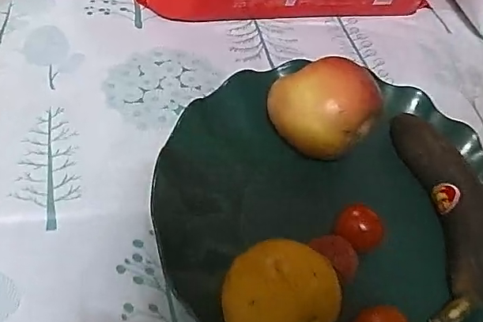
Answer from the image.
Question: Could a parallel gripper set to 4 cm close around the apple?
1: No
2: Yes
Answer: 1

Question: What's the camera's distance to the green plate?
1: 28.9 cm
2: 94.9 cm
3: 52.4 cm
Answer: 1

